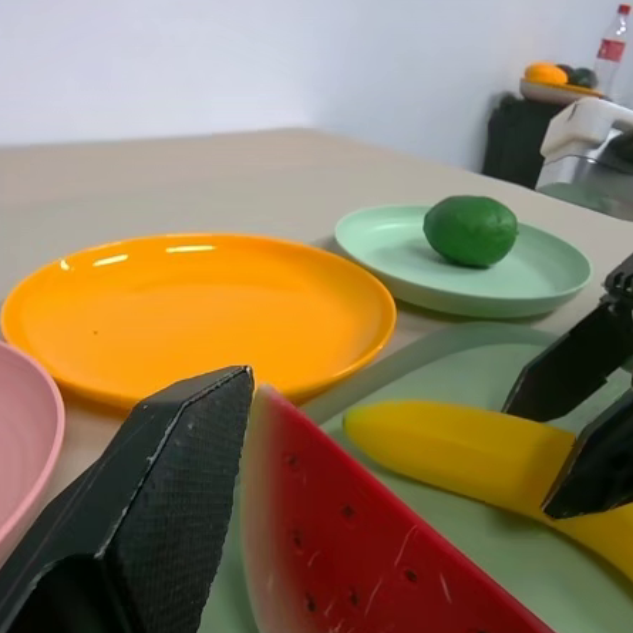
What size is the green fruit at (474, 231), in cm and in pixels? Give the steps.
Real size: about 6.9 cm
Endpoints: (424, 231), (517, 231)
Apparent size = 517 - 424 = 93 px
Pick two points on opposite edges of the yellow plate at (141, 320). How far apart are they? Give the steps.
Real size: about 19.0 cm
Endpoints: (2, 325), (394, 312)
Apparent size = sqrt((394 - 2)^2 + (325 - 312)^2) = 392 px
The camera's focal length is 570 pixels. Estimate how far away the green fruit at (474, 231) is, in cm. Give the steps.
Distance = focal length * real size / apparent size = 570 * 6.9 / 93 = 42.3 cm
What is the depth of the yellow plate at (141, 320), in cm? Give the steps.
Distance = focal length * real size / apparent size = 570 * 19.0 / 392 = 27.6 cm
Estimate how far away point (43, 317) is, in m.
0.288
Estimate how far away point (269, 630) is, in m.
0.135
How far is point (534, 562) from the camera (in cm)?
19.1
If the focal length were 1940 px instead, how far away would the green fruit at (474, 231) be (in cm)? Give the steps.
Distance = focal length * real size / apparent size = 1940 * 6.9 / 93 = 143.9 cm
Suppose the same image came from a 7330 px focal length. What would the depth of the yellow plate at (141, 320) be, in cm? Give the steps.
Distance = focal length * real size / apparent size = 7330 * 19.0 / 392 = 355.3 cm
